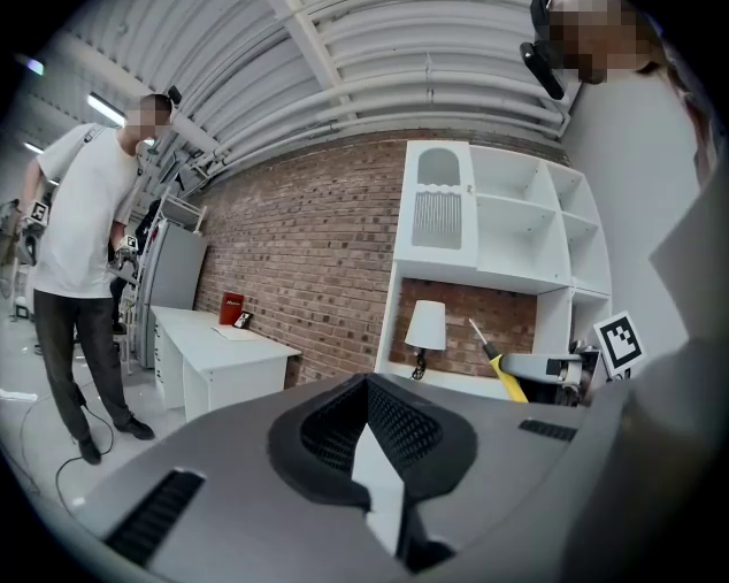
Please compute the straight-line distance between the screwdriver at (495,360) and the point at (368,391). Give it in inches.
8.0in
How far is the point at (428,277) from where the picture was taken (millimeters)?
796mm
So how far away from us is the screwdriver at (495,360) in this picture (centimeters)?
19.6cm
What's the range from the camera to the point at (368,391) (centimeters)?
9.9cm
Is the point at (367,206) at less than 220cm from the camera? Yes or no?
Yes
